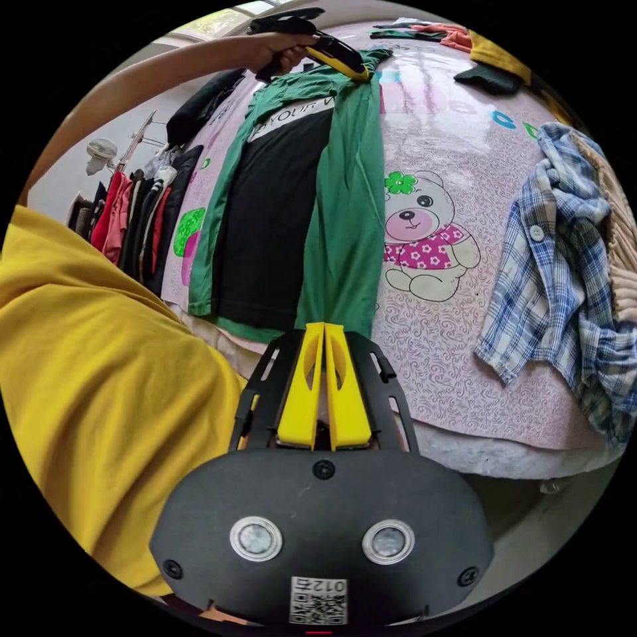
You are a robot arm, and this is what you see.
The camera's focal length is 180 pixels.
[request] Distance of the spot at pixel (188, 286) from the lens?
[reply] Approximately 37.2 centimetres.
[request] Along the viewing direction, how far away is the spot at pixel (282, 205)?
[reply] Approximately 23.2 centimetres.
[request] I'm trying to tell which is farther from the camera, the spot at pixel (449, 270) or the spot at pixel (371, 467).
[reply] The spot at pixel (449, 270).
[request] Looking at this photo, what's the depth of the spot at pixel (452, 303)?
[reply] Approximately 14.3 centimetres.
[request] Can you estimate how far the spot at pixel (452, 303) is from the spot at pixel (188, 286)?
[reply] Approximately 49.8 centimetres.
[request] The spot at pixel (333, 459) and the spot at pixel (349, 403): which of them is farther from the lens?
[reply] The spot at pixel (349, 403).
[request] Let me check the distance from the spot at pixel (449, 270) to the spot at pixel (333, 459).
[reply] Approximately 17.7 centimetres.
